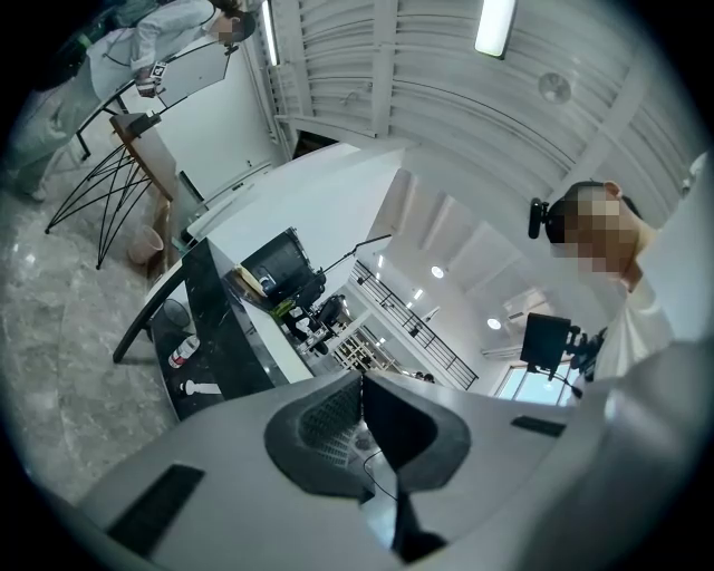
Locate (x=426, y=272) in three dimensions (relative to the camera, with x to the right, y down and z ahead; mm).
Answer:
(2742, -637, 6661)

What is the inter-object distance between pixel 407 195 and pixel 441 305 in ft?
14.61

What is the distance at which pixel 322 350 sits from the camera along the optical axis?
252.5 centimetres

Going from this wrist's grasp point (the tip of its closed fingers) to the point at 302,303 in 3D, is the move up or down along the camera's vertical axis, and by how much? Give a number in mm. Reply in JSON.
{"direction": "down", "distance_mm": 165}

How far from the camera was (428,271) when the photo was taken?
6.64 metres

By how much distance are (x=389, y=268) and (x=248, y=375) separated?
684.5 centimetres

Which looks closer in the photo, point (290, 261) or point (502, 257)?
point (290, 261)

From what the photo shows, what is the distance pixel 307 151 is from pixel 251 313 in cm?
364.7

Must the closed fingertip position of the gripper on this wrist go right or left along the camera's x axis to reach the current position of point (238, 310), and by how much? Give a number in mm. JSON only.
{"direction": "left", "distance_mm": 391}

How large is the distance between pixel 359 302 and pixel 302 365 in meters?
6.09

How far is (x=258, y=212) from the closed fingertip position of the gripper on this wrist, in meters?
1.41

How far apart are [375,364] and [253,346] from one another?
5.94 metres

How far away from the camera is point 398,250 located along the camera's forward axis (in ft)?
23.11

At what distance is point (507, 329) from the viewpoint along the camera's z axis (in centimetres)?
498.8

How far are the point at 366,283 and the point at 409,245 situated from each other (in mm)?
2508

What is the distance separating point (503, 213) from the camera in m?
1.21

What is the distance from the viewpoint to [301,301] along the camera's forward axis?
2137 mm

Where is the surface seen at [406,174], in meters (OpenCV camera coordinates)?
(1.582, -3.907, 5.010)

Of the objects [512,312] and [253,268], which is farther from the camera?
[512,312]

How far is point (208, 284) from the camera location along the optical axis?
1.499ft

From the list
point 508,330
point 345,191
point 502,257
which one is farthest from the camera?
point 508,330

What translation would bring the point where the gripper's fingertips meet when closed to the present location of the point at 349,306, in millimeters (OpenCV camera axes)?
(-455, 704, 6810)

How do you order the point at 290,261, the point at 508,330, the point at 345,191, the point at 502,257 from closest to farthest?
the point at 345,191 < the point at 290,261 < the point at 502,257 < the point at 508,330

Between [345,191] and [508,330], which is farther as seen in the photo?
[508,330]

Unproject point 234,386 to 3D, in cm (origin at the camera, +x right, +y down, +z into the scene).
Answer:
(-32.7, 25.7, 33.9)

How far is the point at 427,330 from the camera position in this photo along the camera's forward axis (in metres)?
6.03

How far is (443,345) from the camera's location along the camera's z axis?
5748mm
